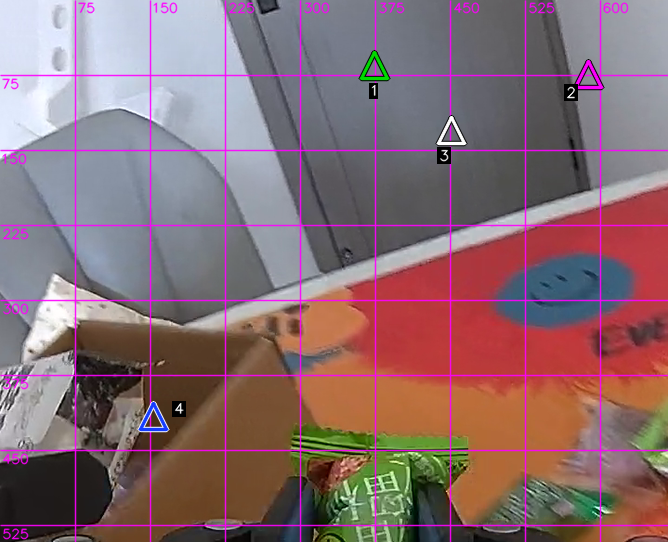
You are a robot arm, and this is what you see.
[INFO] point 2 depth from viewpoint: 5.8 feet
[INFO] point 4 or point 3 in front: point 4
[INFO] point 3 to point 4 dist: 5.7 feet
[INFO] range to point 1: 6.2 feet
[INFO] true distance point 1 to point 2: 1.9 feet
